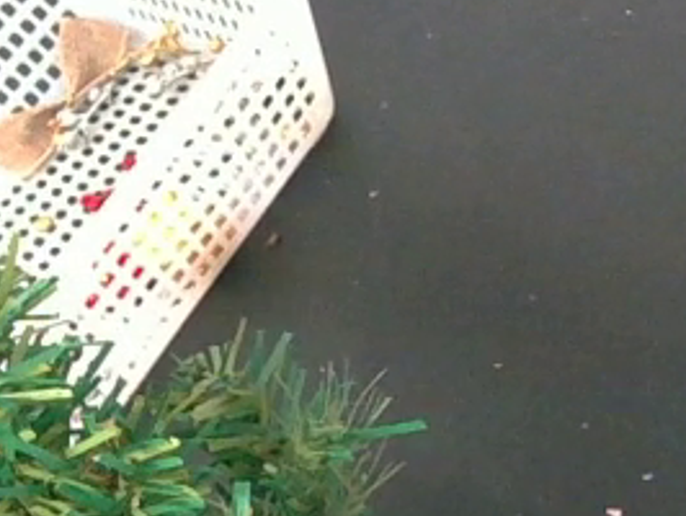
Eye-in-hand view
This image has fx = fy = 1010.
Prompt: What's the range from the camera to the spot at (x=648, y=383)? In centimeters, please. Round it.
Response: 37 cm, roughly.

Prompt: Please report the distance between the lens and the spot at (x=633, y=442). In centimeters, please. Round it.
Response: The depth is 36 cm.

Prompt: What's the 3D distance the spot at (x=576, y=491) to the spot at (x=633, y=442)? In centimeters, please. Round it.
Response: roughly 3 cm

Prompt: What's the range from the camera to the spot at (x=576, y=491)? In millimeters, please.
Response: 365 mm, roughly.

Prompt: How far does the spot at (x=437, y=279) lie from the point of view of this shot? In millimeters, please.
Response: 443 mm.

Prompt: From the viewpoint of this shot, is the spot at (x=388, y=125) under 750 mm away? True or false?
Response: True.

